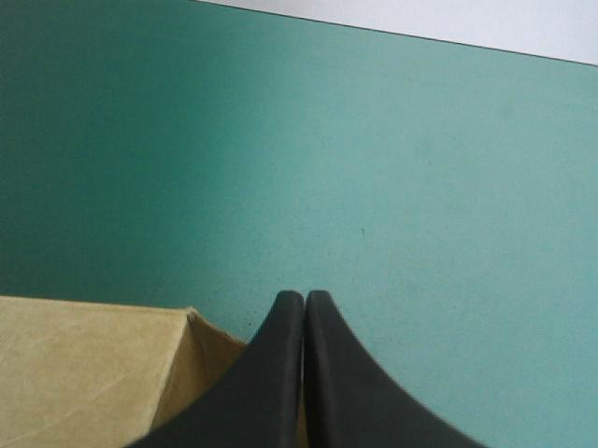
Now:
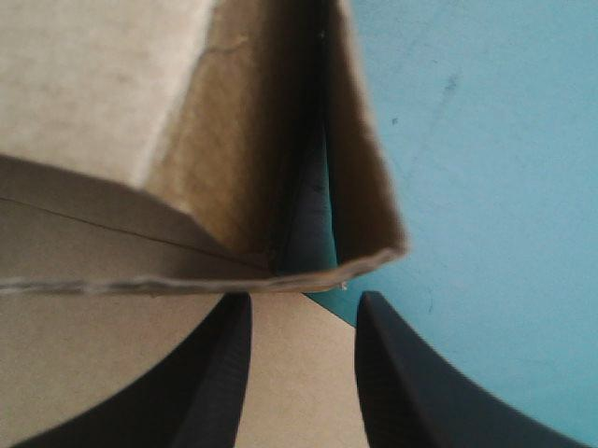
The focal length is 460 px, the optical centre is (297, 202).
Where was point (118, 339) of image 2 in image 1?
out of view
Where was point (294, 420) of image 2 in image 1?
out of view
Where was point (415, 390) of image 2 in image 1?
on the gripper
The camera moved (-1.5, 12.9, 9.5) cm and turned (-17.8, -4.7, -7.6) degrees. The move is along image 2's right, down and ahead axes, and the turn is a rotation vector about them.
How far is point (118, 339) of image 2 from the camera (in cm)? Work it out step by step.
In image 1: out of view, so can't triangulate
Depth by eye: about 25.1 cm
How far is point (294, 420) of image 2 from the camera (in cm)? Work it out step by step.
In image 1: out of view, so can't triangulate
Depth by eye: about 24.3 cm
